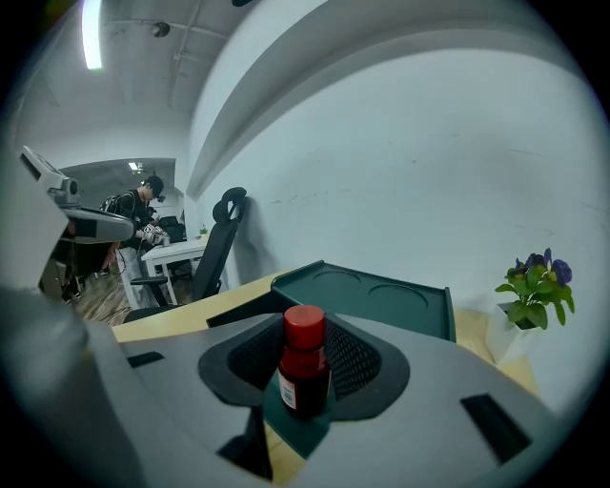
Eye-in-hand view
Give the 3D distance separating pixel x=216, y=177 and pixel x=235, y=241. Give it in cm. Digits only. 64.5
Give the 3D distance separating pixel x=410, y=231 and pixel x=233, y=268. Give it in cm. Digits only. 110.5
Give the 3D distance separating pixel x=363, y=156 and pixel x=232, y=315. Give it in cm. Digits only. 41.2
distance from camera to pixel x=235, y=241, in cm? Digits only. 89.5
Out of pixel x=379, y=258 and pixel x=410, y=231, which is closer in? pixel x=410, y=231
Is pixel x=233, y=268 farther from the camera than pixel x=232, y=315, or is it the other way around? pixel x=233, y=268
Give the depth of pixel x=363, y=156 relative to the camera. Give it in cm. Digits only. 30.0
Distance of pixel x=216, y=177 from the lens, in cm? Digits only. 105.7
